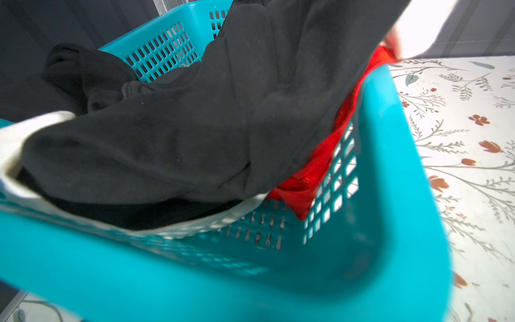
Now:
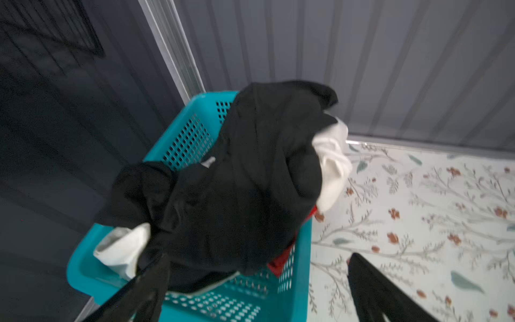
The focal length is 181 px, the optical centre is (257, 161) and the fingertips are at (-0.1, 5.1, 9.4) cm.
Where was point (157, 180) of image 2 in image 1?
[106, 71]
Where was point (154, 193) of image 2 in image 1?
[100, 89]
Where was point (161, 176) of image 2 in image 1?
[112, 68]
